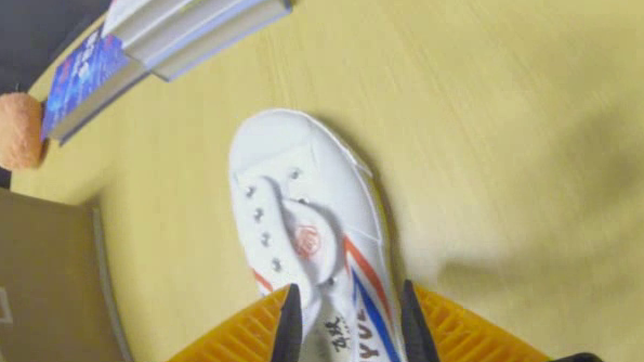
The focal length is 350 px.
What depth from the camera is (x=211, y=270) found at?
0.945 ft

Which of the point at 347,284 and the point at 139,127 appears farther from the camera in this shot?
the point at 139,127

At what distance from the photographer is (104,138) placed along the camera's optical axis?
0.40 meters

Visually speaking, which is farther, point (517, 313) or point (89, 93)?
point (89, 93)

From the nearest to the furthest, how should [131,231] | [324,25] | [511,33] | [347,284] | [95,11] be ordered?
1. [347,284]
2. [511,33]
3. [324,25]
4. [131,231]
5. [95,11]

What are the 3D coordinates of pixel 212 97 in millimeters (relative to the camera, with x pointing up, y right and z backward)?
(92, -108, -326)

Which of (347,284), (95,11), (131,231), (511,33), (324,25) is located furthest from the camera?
(95,11)

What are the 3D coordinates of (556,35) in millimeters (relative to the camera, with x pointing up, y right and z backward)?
(123, 174, -201)

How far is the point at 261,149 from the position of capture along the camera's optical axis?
0.761ft

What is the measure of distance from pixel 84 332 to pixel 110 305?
58 millimetres

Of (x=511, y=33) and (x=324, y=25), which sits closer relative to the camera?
(x=511, y=33)

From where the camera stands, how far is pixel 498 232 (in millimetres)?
202

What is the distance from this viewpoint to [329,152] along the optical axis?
20.9 cm

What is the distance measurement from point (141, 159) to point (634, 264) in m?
0.46

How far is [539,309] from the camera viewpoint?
0.18m

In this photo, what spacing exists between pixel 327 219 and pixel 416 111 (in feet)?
0.36

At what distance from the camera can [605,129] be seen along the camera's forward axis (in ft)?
0.59

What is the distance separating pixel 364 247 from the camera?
0.19m

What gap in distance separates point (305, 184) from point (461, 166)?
0.334ft

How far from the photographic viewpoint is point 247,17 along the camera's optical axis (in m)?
0.31

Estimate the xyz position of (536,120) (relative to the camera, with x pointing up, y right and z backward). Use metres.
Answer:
(0.044, 0.141, -0.201)

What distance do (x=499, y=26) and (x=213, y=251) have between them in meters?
0.31

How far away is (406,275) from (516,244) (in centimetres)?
7.5
